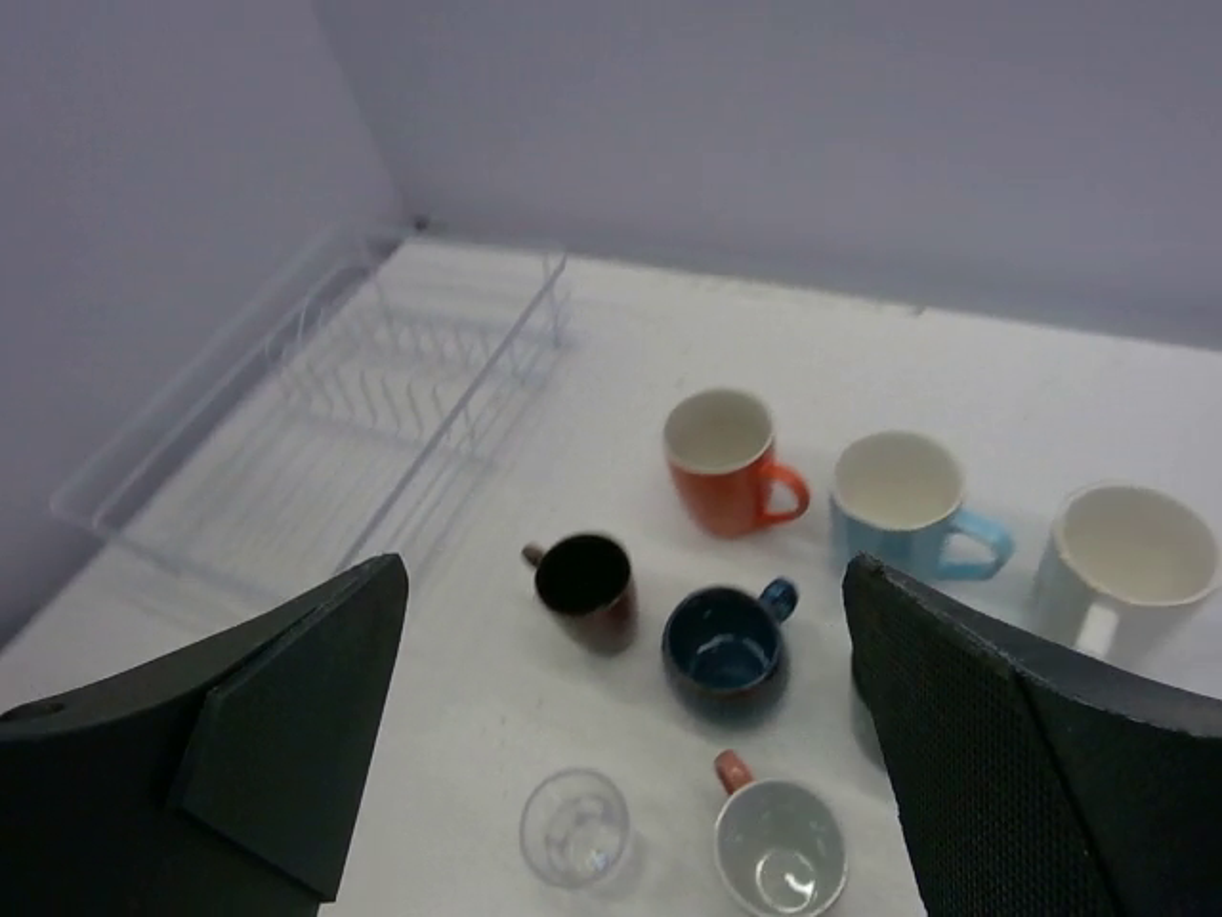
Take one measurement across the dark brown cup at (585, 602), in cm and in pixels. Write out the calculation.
Actual size ≈ 7.9 cm
Opposite edges: (571, 537), (596, 649)
Size in pixels = √((596 − 571)² + (649 − 537)²) = 115 px
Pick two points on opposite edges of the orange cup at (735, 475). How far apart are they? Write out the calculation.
Actual size ≈ 11.2 cm
Opposite edges: (695, 394), (761, 526)
Size in pixels = √((761 − 695)² + (526 − 394)²) = 148 px
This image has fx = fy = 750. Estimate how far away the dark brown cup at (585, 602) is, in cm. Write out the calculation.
Depth = focal length × actual size ÷ size in pixels = 750 × 7.9 ÷ 115 = 51.5 cm
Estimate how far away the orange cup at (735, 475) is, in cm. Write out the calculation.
Depth = focal length × actual size ÷ size in pixels = 750 × 11.2 ÷ 148 = 56.8 cm
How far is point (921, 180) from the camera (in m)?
0.665
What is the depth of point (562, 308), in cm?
82.6
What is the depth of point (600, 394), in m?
0.734
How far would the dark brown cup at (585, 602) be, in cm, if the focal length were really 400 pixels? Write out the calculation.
Depth = focal length × actual size ÷ size in pixels = 400 × 7.9 ÷ 115 = 27.5 cm
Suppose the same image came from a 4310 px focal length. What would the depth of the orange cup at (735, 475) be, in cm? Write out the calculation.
Depth = focal length × actual size ÷ size in pixels = 4310 × 11.2 ÷ 148 = 326.2 cm
